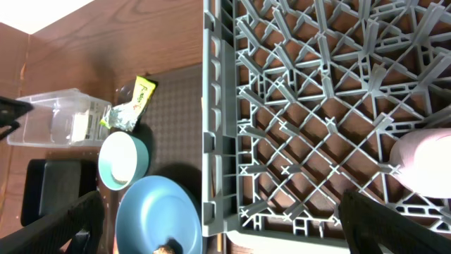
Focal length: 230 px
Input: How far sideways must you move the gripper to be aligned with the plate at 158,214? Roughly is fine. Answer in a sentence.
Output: It's 5 in left.
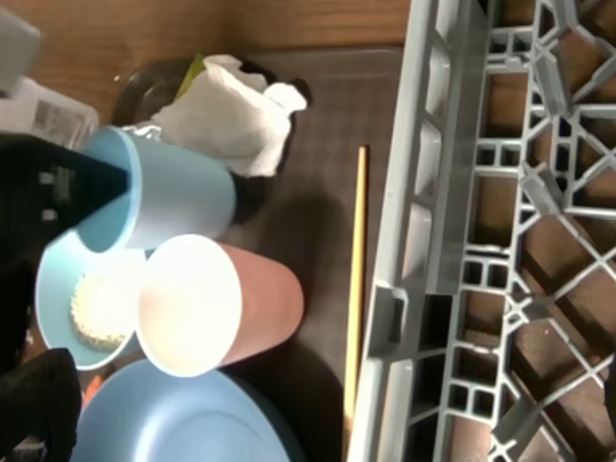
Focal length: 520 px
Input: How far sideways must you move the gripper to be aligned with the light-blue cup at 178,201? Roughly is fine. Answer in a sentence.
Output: It's 4 in left.
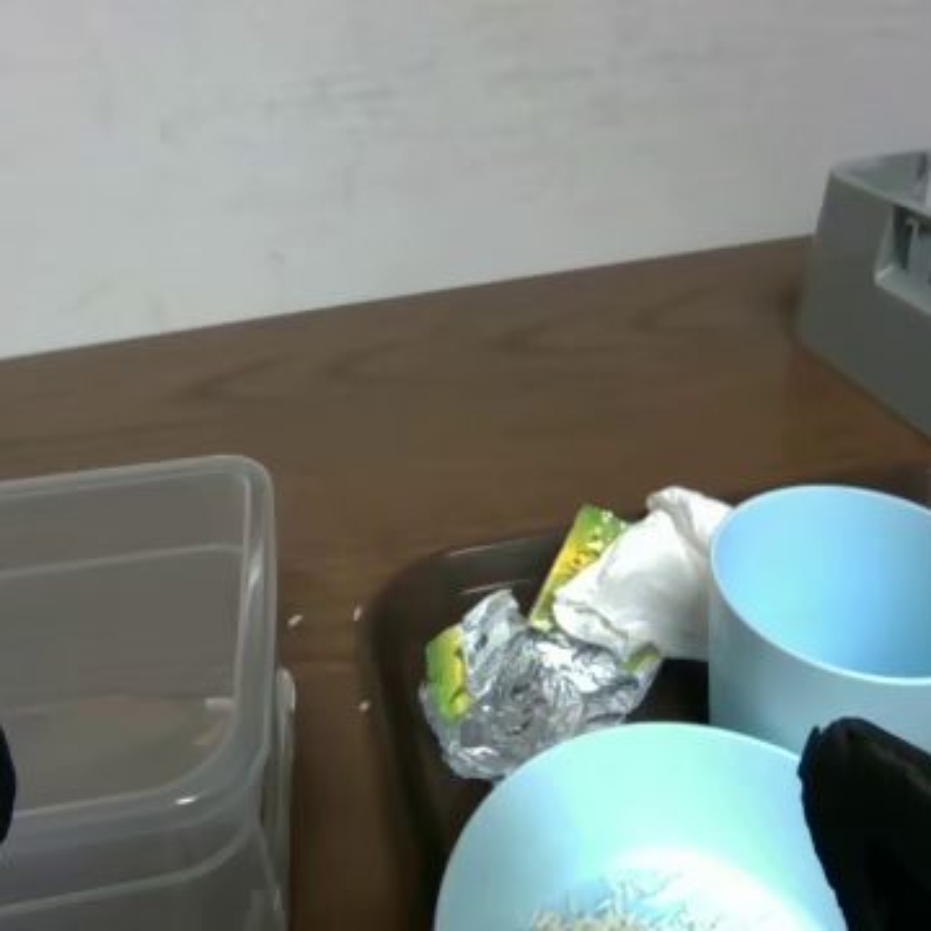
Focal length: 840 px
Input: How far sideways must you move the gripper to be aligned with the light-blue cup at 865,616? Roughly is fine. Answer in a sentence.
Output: It's 5 in right.
